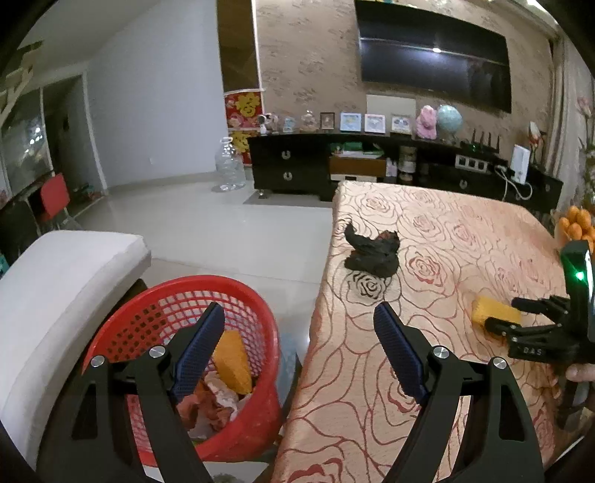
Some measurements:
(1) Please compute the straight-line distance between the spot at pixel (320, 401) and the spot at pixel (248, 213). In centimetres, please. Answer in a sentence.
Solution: They're about 131.7 cm apart.
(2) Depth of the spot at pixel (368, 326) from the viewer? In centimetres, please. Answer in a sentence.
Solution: The depth is 24.3 cm.
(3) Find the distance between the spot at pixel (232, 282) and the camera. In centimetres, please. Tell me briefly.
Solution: Maybe 22.7 cm.
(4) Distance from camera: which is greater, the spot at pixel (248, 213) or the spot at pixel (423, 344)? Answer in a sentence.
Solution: That would be the spot at pixel (248, 213).
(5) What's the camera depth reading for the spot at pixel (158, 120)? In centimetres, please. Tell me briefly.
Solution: Somewhere near 179.4 cm.
